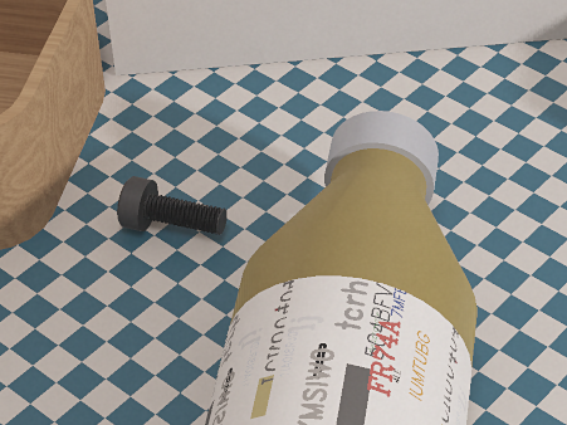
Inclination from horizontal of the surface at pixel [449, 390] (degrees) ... 60 deg
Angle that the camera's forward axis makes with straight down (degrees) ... 46 deg
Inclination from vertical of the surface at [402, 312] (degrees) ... 61 deg
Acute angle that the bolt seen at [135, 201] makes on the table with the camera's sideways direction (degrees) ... 19 deg
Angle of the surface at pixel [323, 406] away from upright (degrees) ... 89 deg
